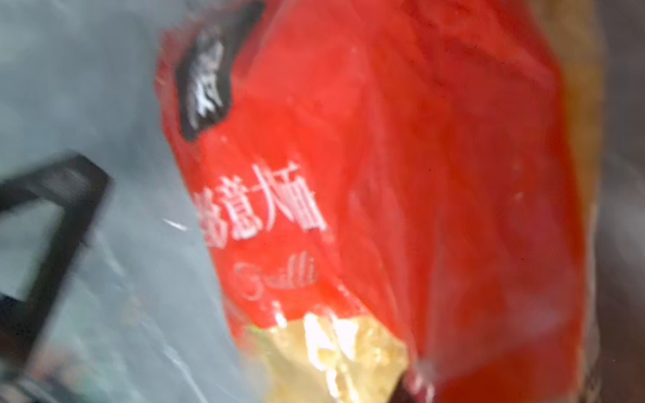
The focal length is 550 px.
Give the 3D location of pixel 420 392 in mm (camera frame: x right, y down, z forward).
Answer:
(15, 26, 87)

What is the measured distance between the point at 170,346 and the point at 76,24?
153mm

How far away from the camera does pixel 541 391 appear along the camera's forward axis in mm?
80

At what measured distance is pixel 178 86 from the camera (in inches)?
5.57

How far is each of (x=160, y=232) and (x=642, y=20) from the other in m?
0.237

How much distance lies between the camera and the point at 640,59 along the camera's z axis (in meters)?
0.106

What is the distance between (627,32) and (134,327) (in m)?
0.300

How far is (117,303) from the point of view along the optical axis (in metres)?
0.350

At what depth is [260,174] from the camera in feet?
0.401

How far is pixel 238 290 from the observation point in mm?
140

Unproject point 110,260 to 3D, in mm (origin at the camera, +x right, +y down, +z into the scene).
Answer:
(-104, 24, 338)

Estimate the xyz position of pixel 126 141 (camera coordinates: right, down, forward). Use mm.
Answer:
(-86, -29, 286)

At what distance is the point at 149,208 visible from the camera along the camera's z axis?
0.290 m

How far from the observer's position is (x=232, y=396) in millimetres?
295

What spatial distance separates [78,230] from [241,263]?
0.091 m

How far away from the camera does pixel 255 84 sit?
0.117 metres
